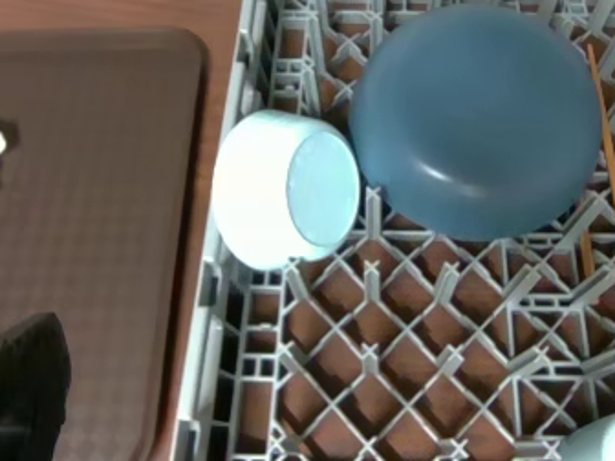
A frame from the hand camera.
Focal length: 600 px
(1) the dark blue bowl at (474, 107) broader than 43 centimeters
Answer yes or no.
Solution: No.
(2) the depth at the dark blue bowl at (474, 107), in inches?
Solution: 17.0
